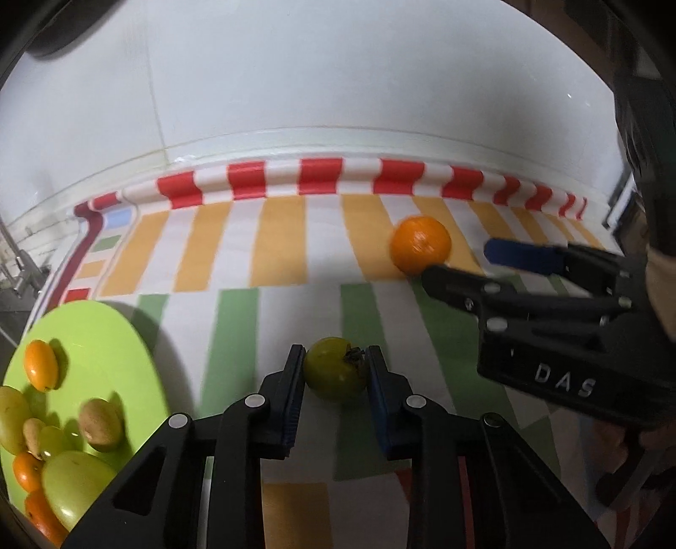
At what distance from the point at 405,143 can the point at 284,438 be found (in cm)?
25.5

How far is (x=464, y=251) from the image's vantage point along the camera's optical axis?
195 millimetres

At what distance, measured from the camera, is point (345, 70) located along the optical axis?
0.162 meters

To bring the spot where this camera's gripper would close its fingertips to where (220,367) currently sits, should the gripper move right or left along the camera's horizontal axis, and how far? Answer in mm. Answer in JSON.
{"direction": "left", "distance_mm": 62}

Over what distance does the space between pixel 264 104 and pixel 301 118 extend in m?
0.037

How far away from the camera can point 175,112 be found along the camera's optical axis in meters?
0.163

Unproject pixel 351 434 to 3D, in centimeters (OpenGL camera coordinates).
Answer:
(0.8, -7.0, -10.9)

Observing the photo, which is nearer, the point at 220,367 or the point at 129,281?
the point at 220,367

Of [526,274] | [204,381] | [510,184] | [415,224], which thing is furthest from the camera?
[510,184]

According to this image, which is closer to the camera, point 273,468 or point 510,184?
point 273,468

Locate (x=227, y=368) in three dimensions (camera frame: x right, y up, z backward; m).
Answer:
(-0.058, -0.044, -0.126)

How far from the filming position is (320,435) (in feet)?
0.355

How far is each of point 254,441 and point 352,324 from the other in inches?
3.75

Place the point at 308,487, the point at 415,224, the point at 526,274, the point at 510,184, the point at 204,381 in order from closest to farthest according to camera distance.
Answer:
the point at 308,487
the point at 204,381
the point at 415,224
the point at 526,274
the point at 510,184

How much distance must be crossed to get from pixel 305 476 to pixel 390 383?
0.062 meters

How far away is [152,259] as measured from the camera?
0.574ft

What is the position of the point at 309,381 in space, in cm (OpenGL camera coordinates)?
(-1.0, -3.9, -10.1)

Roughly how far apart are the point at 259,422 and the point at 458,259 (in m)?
0.182

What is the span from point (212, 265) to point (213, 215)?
0.220 ft

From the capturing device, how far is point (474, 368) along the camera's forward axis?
13.1 centimetres

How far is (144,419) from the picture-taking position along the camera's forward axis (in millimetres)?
86

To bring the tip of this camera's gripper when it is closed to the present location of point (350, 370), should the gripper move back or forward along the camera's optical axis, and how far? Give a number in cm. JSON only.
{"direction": "back", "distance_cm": 3.3}

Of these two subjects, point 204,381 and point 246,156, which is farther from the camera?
point 246,156

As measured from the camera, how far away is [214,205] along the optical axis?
0.222m

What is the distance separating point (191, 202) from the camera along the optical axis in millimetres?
218

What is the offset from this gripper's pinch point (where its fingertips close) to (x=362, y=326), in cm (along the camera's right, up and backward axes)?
(1.6, 1.2, -1.7)

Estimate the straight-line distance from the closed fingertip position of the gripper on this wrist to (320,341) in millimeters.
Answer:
26
